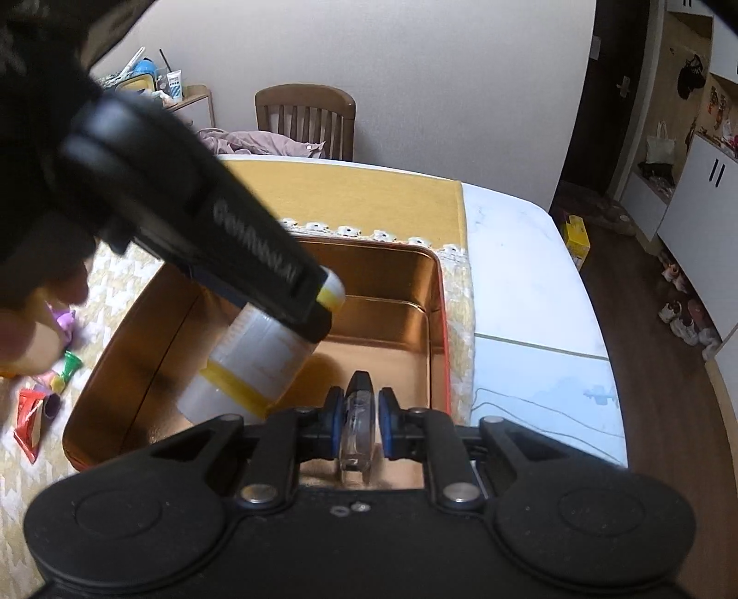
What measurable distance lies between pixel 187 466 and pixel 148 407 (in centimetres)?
16.9

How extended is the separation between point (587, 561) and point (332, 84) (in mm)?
1223

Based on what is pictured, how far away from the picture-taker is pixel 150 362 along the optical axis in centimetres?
19.6

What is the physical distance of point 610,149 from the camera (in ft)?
6.50

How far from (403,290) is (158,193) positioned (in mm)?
203

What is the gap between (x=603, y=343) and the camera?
254 millimetres

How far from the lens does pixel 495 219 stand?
383 mm

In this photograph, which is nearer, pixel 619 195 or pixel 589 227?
pixel 589 227

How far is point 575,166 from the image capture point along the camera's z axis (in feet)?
7.12

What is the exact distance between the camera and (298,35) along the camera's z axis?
2.717 feet

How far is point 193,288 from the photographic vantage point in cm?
24.3

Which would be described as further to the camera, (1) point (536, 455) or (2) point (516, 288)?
(2) point (516, 288)

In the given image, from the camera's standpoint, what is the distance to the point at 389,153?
109.2 centimetres

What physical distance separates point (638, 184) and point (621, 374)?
1784 mm

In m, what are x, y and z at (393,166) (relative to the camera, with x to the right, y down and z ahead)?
(0.108, -0.521, 1.123)

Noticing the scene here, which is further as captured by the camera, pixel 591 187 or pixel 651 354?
pixel 591 187

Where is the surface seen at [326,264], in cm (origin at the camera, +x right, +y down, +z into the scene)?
(-2.5, -3.6, 24.2)

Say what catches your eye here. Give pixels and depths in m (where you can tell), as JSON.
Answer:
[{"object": "tin", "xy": [428, 286]}, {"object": "bottle", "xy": [258, 355]}, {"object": "red packet", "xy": [30, 419]}, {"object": "black cap", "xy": [360, 382], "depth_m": 0.138}]
